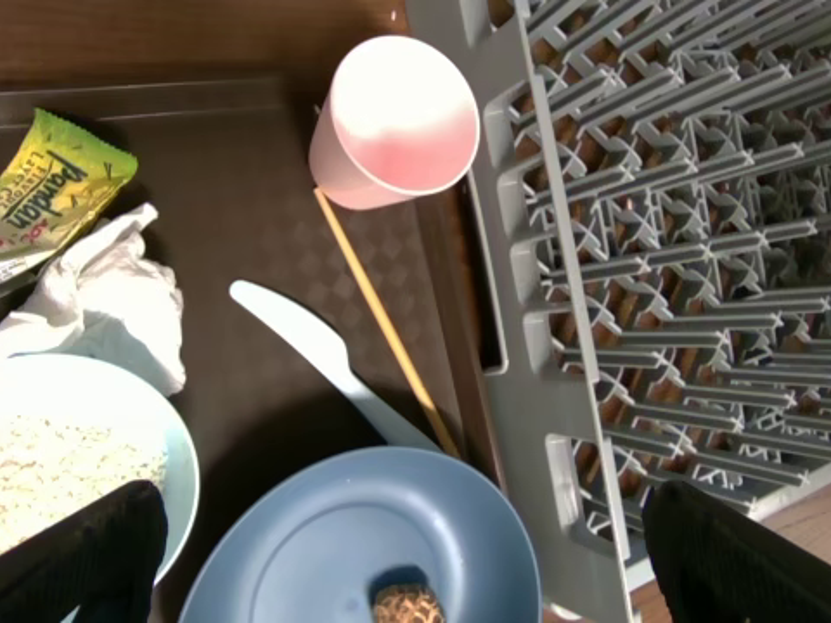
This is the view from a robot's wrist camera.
> To bring the pink cup located at (395, 137) to the brown tray located at (215, 141), is the motion to the right or to the left in the image?
left
> Should the gripper go down or up in the frame to narrow its gap to the brown tray located at (215, 141)?
up
